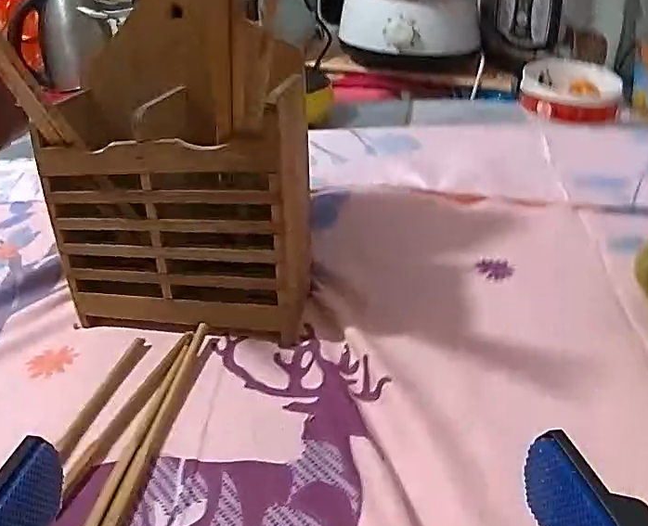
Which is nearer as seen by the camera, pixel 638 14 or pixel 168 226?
pixel 168 226

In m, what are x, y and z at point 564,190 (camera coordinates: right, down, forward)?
(0.206, -0.062, 0.455)

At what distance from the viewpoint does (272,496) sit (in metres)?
0.23

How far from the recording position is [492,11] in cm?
80.3

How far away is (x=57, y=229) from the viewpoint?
311mm

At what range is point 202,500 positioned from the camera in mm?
225

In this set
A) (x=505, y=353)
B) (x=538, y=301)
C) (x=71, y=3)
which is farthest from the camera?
(x=71, y=3)

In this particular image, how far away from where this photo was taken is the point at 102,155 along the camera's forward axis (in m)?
0.28

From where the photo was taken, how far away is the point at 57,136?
28.5cm

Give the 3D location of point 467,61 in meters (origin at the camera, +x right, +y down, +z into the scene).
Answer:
(0.224, -0.312, 0.830)

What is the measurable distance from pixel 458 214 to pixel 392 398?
0.656 ft

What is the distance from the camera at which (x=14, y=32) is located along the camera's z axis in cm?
90.6

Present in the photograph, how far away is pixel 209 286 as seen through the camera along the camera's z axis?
0.32 meters

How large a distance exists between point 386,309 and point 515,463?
0.13 metres

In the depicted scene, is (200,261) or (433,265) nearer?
(200,261)

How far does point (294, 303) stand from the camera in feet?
1.03

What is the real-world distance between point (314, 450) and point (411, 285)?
0.462 ft

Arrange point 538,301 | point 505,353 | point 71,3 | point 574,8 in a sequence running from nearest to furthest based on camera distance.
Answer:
point 505,353 → point 538,301 → point 574,8 → point 71,3

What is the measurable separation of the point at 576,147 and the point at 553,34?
34.3cm

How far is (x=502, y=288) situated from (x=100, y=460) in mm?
250

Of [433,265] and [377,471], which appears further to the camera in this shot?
[433,265]

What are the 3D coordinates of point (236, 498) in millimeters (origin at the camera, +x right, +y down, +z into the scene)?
(-36, 100, 226)

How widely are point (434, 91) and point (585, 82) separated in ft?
0.90
